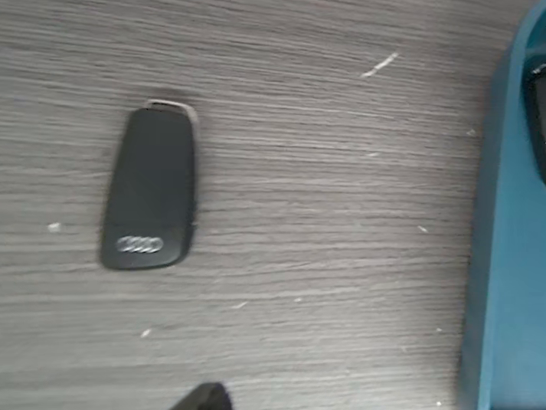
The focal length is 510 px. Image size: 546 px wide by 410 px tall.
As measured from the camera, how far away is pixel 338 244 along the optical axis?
27.2 centimetres

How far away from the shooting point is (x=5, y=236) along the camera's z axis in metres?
0.28

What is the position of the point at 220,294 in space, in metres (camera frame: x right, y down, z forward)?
(-0.020, 0.038, 0.274)

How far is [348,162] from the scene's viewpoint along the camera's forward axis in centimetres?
27.3

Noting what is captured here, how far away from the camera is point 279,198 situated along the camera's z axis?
0.27 meters

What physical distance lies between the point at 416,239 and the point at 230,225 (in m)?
0.09

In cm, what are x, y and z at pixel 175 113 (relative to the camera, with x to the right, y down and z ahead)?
(-4.0, -4.0, 26.2)

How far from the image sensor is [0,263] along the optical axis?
10.88 inches

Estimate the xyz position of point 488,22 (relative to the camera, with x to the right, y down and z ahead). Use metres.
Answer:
(0.122, -0.099, 0.273)

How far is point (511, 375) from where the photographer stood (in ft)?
0.87

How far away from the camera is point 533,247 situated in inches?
10.39

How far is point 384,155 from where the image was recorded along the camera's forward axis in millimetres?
272

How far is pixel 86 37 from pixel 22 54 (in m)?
0.03

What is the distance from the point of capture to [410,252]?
27.1cm

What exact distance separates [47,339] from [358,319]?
0.13 meters

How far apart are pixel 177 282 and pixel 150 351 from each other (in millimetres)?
29

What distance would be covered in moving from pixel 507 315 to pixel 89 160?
0.21m

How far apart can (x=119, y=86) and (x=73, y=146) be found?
0.03 metres
